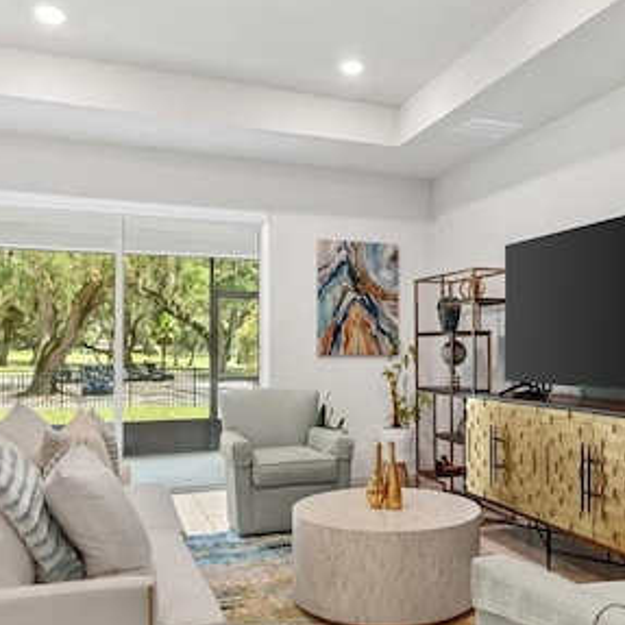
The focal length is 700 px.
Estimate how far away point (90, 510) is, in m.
1.94
